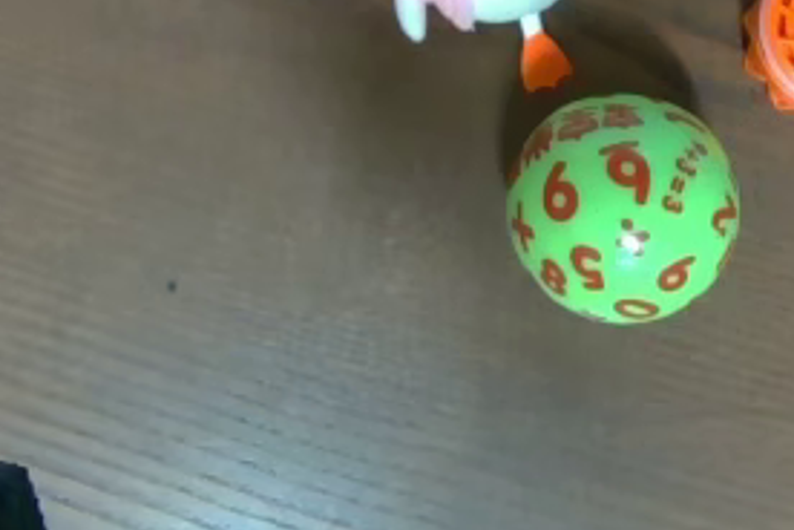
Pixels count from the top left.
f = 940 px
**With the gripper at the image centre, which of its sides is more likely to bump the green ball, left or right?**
right

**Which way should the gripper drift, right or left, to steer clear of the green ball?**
left

